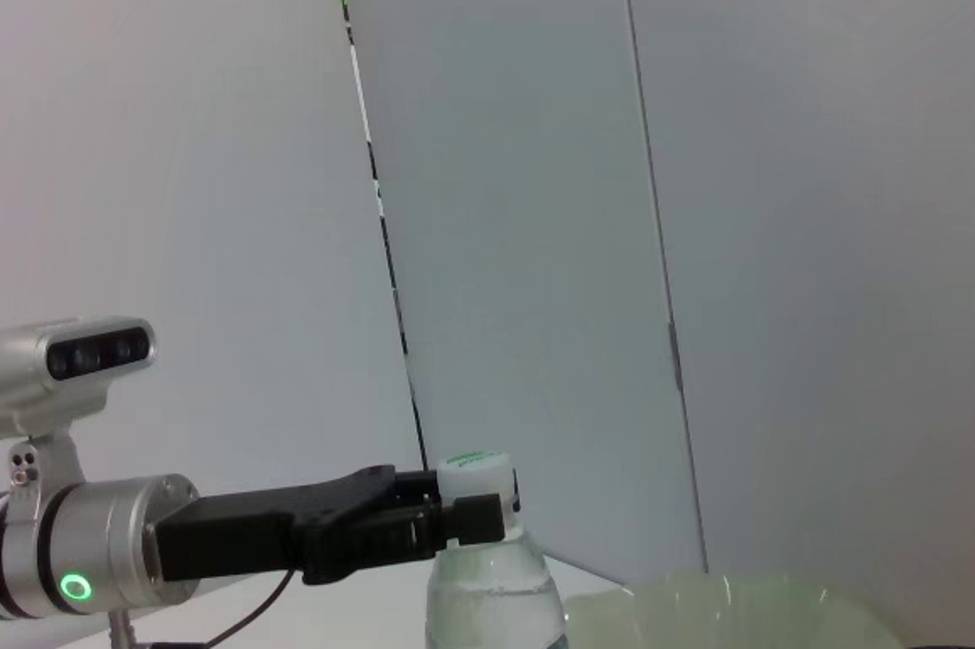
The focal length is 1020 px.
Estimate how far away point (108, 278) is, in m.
0.861
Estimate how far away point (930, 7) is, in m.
0.481
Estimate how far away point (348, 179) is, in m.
0.984
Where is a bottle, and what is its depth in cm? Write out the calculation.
Position in the image: (496, 621)
Opposite edges: (432, 572), (549, 572)
Size in pixels = 549 - 432 = 117 px
Real size ≈ 4.9 cm
Distance from the camera = focal length · real size / size in pixels = 1020 · 4.9 / 117 = 42.7 cm
